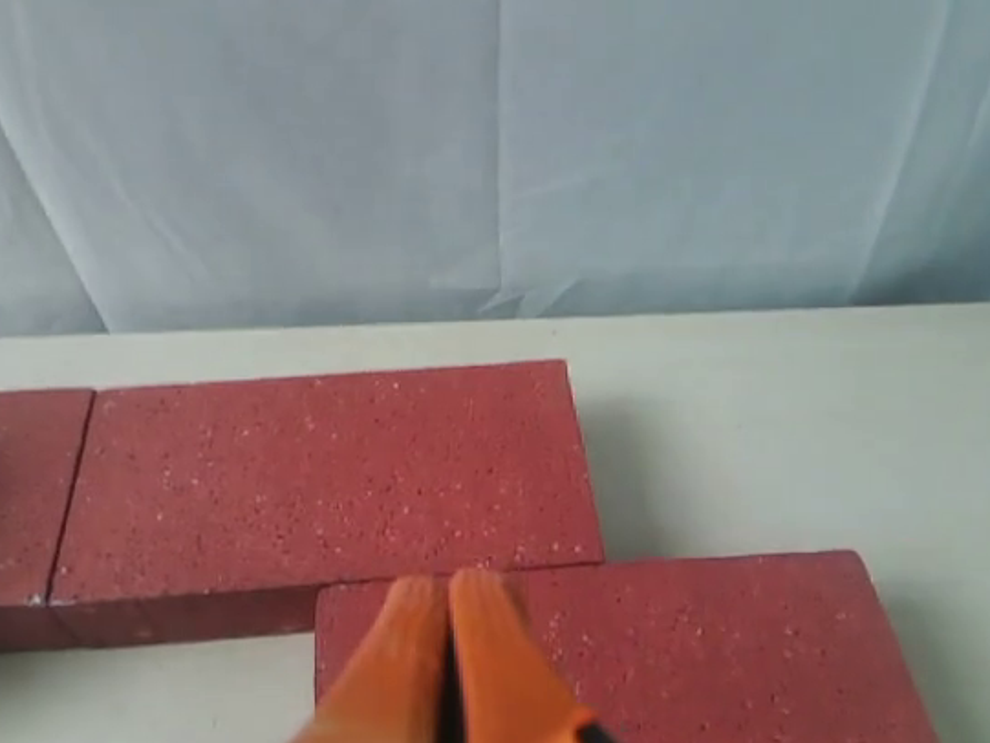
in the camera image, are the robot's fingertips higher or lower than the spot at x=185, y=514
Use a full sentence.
In the camera image, the robot's fingertips appear lower than the spot at x=185, y=514.
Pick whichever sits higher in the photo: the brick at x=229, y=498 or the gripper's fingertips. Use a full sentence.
The brick at x=229, y=498 is higher in the photo.
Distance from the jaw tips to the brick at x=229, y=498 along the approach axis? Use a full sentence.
Only counting the approach direction, the brick at x=229, y=498 is forward of the fingertip plane by 26.7 cm.
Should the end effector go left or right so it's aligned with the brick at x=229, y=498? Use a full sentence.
The brick at x=229, y=498 is positioned to the gripper's left.
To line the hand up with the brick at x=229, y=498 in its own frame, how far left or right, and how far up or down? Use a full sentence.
The alignment correction needed for the brick at x=229, y=498 in the gripper frame is 9.9 cm left and 11.2 cm down.
